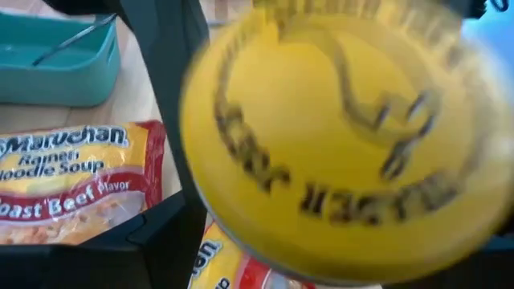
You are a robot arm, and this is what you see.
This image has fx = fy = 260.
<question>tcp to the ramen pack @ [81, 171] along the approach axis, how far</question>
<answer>Approx. 6.1 centimetres</answer>
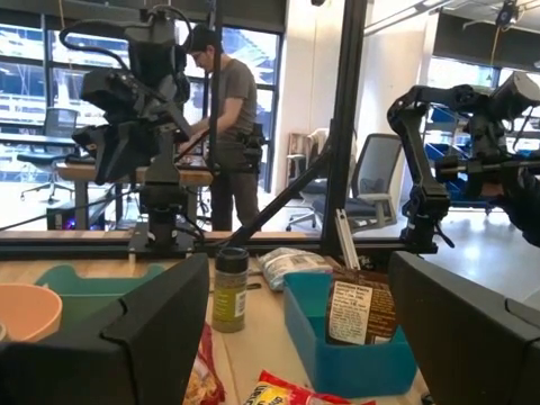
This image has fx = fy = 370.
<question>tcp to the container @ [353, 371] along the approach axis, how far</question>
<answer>Approx. 19.3 centimetres</answer>
